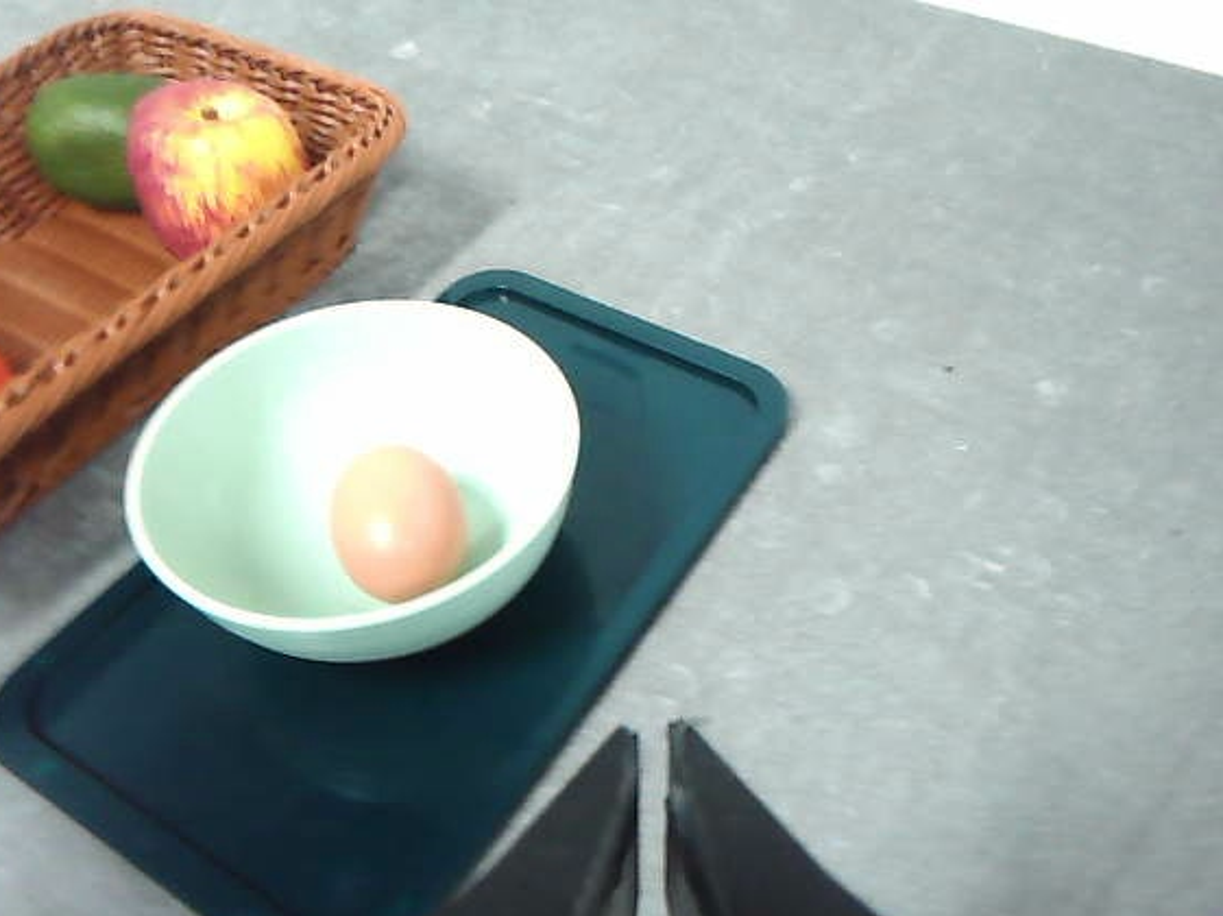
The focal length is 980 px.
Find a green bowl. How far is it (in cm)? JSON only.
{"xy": [262, 491], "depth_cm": 32.7}
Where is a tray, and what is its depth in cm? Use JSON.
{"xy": [613, 467], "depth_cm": 37.2}
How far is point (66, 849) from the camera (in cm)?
28.7
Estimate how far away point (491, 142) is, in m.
0.512
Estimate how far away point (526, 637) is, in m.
0.327
